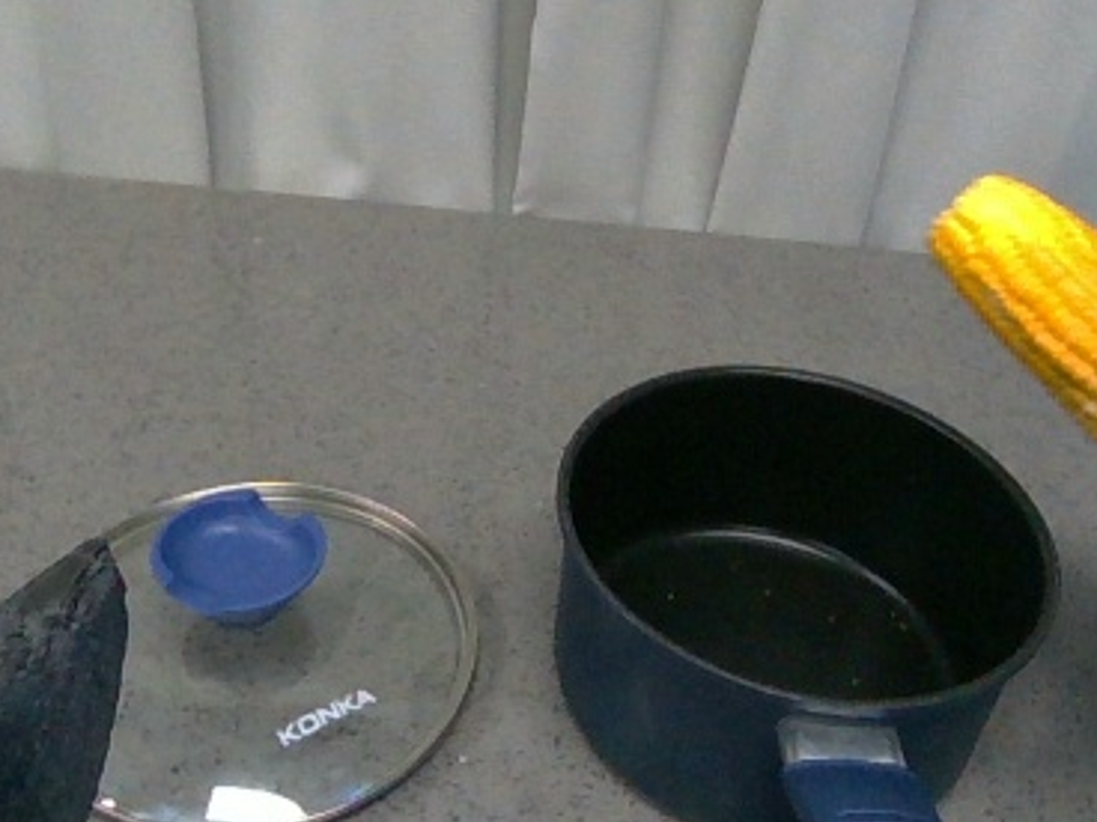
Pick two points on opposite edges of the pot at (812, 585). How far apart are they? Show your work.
Actual size ≈ 13.5 cm
Opposite edges: (564, 696), (981, 725)
Apparent size = √((981 − 564)² + (725 − 696)²) = 418 px
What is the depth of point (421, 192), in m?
0.756
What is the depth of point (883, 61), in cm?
67.6
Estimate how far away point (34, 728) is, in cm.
8.2
